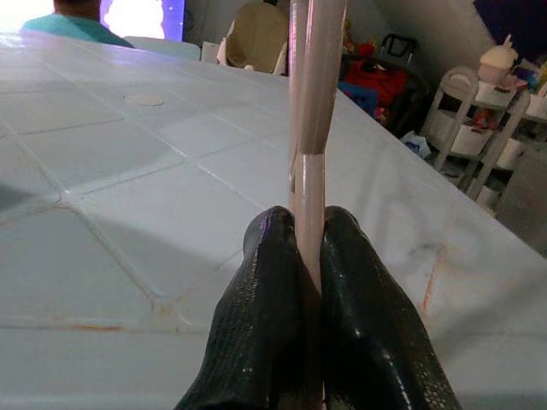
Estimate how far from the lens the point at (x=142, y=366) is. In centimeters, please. Approximately 13.9 centimeters
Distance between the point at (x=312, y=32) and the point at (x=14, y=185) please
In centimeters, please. Approximately 23.5 centimeters
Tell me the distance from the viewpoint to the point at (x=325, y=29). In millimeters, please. Approximately 79 millimeters
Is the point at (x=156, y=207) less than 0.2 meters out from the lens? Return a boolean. False
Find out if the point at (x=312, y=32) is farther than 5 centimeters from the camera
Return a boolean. True
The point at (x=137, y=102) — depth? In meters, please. Approximately 0.432 meters
